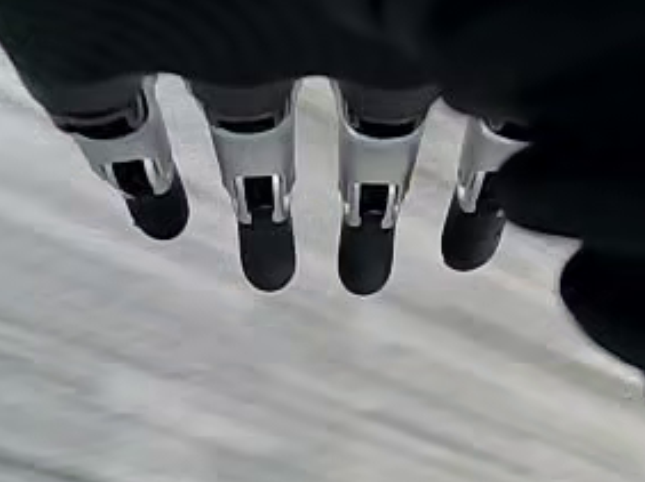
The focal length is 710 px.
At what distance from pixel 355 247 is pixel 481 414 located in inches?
23.01

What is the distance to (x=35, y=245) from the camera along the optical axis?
1.977ft

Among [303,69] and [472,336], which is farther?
[472,336]

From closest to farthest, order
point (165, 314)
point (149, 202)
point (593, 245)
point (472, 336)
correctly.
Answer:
point (593, 245), point (149, 202), point (165, 314), point (472, 336)

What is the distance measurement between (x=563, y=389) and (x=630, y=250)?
2.531 feet

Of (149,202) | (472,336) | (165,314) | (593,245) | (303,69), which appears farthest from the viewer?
(472,336)

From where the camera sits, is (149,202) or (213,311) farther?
(213,311)

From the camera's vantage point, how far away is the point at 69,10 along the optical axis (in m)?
0.089

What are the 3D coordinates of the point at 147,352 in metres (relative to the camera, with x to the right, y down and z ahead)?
(-0.151, 0.097, 0.615)

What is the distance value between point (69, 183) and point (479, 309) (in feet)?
1.358

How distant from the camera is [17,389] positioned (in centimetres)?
57.0

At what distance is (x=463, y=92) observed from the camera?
0.071 m

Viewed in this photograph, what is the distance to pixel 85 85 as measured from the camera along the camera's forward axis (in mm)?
109

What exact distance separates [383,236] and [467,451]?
23.00 inches

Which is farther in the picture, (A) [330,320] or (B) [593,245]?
(A) [330,320]

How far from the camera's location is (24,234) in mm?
602

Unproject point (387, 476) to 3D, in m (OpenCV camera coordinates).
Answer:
(0.064, 0.231, 0.676)

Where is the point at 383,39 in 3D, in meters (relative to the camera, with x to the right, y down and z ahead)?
(0.006, -0.020, 0.079)

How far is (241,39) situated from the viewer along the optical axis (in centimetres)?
8.7

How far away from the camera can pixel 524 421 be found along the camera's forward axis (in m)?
0.749

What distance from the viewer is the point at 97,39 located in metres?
0.094

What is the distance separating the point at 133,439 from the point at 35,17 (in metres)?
0.554
